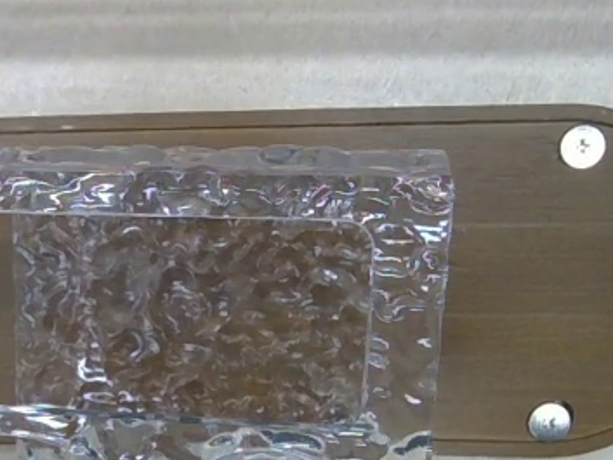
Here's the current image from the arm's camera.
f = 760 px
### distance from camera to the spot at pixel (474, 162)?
Around 22.3 centimetres.

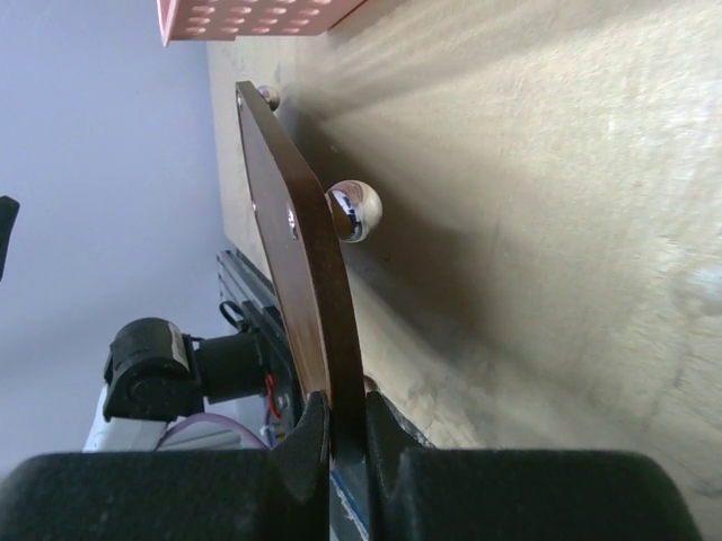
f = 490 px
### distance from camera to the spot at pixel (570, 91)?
Around 12.7 centimetres.

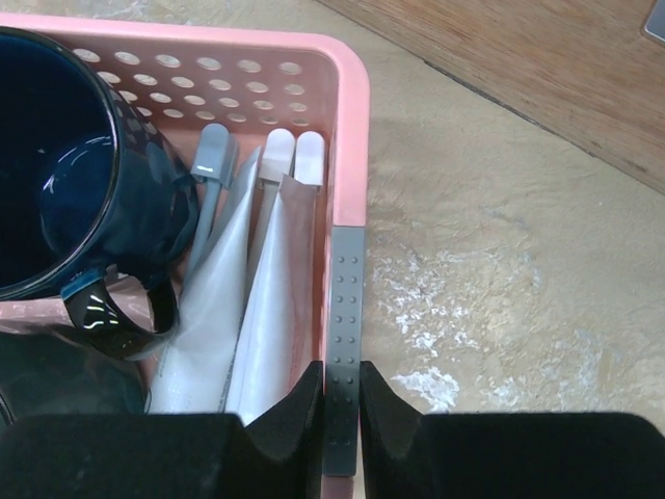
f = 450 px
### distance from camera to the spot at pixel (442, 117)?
Around 23.6 centimetres.

